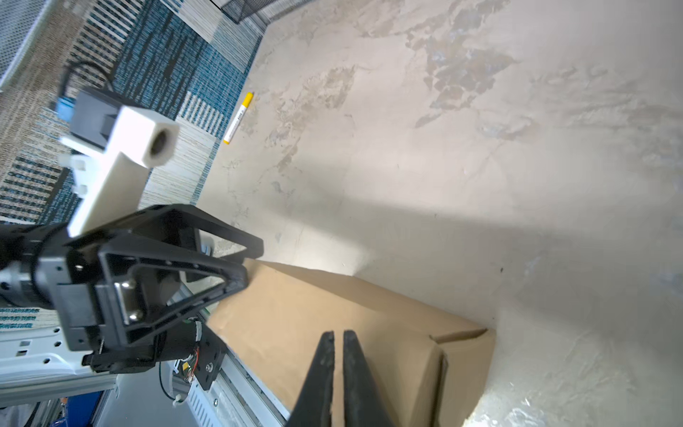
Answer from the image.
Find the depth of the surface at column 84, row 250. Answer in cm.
The surface at column 84, row 250 sits 14.6 centimetres from the camera.
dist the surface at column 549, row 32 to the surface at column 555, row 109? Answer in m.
A string stretched from the surface at column 549, row 32 to the surface at column 555, row 109 would measure 0.088 metres.
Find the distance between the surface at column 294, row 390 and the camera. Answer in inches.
Looking through the camera, the surface at column 294, row 390 is about 4.5 inches away.
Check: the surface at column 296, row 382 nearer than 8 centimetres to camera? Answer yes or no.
No
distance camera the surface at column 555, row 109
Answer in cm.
The range from the camera to the surface at column 555, row 109 is 22.9 centimetres.
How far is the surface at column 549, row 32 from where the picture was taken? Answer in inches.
The surface at column 549, row 32 appears at a camera distance of 9.9 inches.
